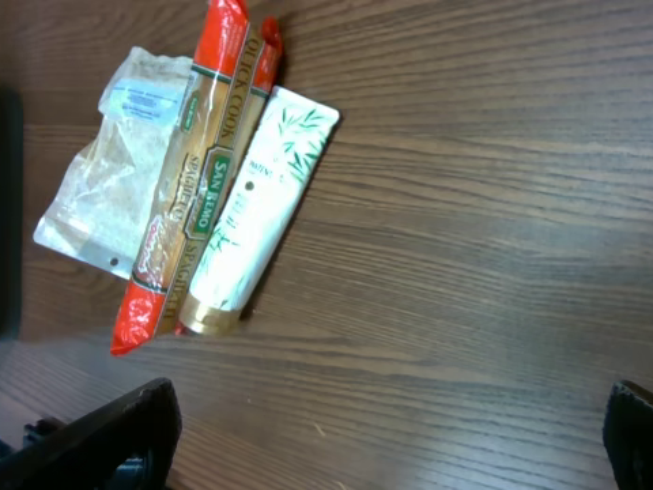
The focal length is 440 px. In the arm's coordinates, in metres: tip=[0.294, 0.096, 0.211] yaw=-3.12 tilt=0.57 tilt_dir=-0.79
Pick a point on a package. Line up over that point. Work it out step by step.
Package: at (95, 218)
Where the gripper would land: (524, 287)
Offset right in the picture: about -0.399 m
Offset up in the picture: about 0.048 m
Picture right, in the arm's axes = (cos(yaw), sin(yaw)) = (cos(-3.12), sin(-3.12)) = (-1.000, -0.022)
Picture up, in the arm's axes = (-sin(yaw), cos(yaw)) = (0.022, -1.000)
Move = offset right * picture right + offset up * picture up = -0.399 * (-1.000, -0.022) + 0.048 * (0.022, -1.000) = (0.400, -0.039) m
Goal = tip + move = (0.294, 0.096) + (0.400, -0.039) = (0.694, 0.057) m
Distance to move = sqrt(0.400^2 + (-0.039)^2) = 0.402 m
Lined up to begin with (within 0.02 m)? 0.402 >= 0.02, so no
